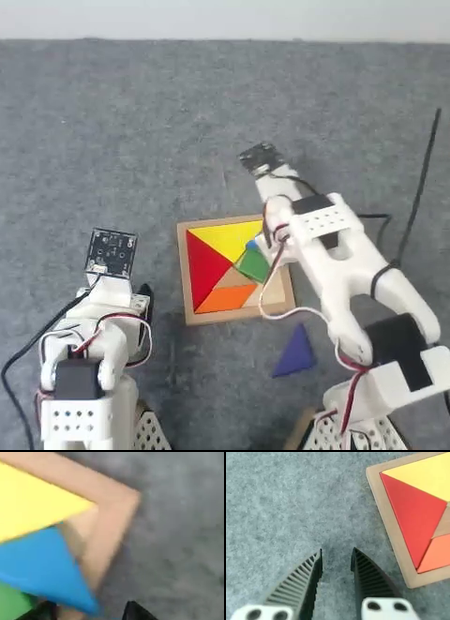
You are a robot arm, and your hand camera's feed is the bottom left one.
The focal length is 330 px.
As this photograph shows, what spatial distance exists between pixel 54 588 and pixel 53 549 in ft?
0.046

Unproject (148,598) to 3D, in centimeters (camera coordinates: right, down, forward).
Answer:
(1.4, 2.4, 13.1)

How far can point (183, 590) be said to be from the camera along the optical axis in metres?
0.133

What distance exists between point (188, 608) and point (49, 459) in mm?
78

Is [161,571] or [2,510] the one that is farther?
[161,571]

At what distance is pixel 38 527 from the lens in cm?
11.2

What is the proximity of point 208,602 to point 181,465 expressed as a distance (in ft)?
0.177

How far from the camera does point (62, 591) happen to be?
11.4 centimetres

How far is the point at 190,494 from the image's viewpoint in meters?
0.125

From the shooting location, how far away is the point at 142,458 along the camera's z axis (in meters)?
0.121

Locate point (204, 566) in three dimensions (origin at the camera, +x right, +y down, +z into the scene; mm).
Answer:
(35, 12, 132)

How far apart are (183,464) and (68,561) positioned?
53 millimetres

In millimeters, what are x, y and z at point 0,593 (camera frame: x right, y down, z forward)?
(-39, 20, 113)

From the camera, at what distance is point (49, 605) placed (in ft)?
0.383

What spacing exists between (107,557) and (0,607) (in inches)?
1.65

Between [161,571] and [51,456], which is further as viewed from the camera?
[161,571]

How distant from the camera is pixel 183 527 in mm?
127

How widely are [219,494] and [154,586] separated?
41 millimetres

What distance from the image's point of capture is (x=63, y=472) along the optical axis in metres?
0.111

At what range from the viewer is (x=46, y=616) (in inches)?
4.29
